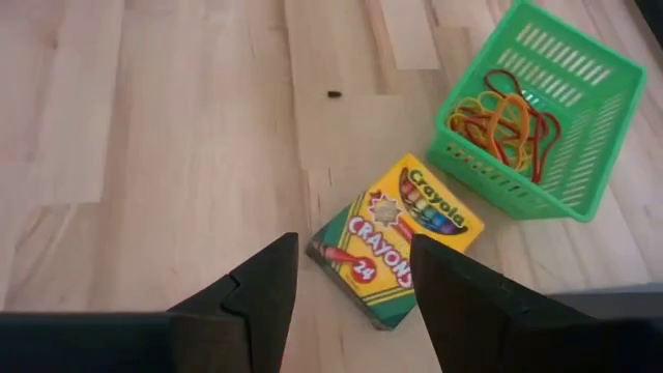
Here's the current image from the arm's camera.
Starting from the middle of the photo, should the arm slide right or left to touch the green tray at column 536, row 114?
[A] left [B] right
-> [B]
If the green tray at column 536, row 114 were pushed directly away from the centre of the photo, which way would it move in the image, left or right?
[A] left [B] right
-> [B]
